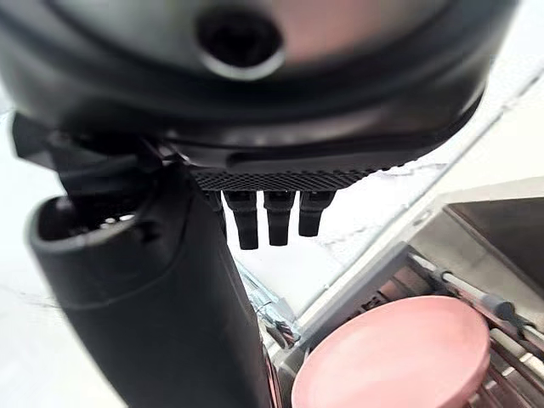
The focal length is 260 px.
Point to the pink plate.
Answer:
(399, 348)

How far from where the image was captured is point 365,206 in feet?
1.721

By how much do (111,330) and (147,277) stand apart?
0.046 ft

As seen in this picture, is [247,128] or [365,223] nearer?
[247,128]

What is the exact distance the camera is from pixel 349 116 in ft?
0.170

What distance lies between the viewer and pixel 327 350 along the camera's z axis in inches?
13.23

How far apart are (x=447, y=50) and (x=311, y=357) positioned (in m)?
0.365

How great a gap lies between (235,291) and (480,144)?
51.9 centimetres

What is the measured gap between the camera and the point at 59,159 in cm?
5.0

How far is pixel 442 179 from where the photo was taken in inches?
18.10

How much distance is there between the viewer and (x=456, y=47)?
0.043 m

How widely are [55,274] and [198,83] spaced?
0.045 m

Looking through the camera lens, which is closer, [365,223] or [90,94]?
[90,94]

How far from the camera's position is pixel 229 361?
6.9cm

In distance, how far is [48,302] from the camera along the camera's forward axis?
51.8 centimetres

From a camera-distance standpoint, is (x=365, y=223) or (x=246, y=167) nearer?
(x=246, y=167)

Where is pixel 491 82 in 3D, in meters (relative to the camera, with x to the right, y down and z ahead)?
(0.385, -0.230, 0.441)

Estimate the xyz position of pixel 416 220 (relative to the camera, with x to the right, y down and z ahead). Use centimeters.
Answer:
(21.4, 1.0, 37.5)
